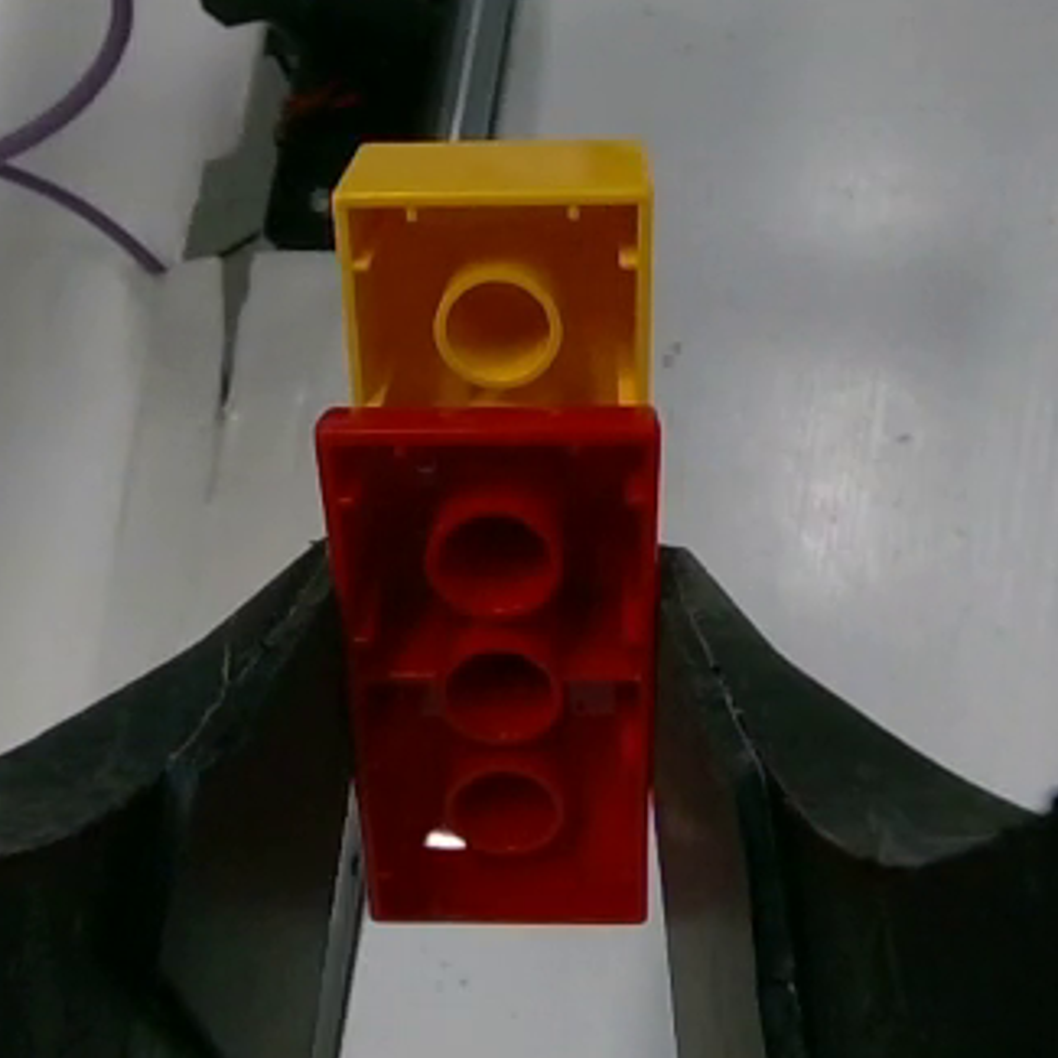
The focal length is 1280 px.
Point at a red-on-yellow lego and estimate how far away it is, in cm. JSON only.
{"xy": [493, 470], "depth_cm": 11.9}
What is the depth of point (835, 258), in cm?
41.8
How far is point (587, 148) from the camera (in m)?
0.134
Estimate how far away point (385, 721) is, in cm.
13.2
